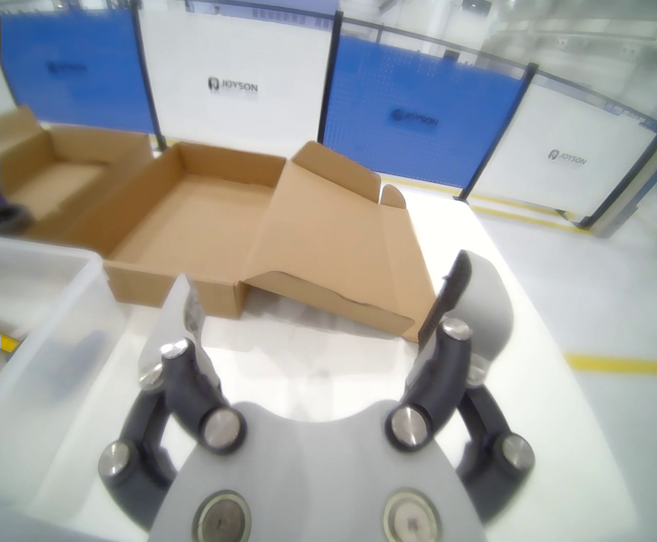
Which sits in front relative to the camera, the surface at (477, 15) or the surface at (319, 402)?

surface at (319, 402)

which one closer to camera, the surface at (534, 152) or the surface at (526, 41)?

surface at (526, 41)

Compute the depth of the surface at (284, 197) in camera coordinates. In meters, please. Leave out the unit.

0.38

